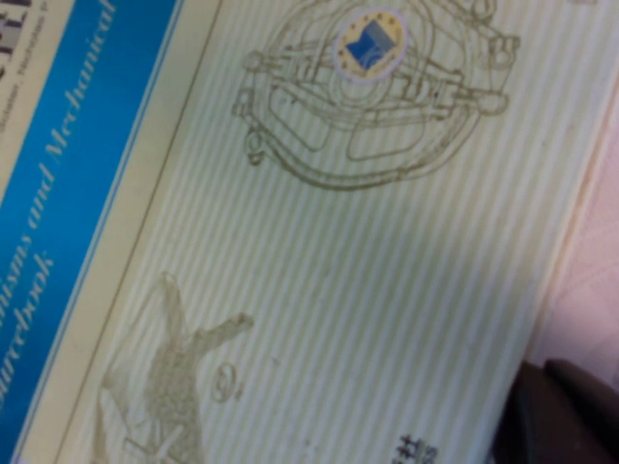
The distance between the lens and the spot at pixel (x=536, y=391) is 9.9 cm.
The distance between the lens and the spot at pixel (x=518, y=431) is 10.1 cm.
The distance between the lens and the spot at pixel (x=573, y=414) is 9.2 cm.
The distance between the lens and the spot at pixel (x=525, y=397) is 10.0 cm.
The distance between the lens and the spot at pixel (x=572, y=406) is 9.5 cm.
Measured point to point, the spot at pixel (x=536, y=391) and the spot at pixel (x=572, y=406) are 0.6 cm apart.
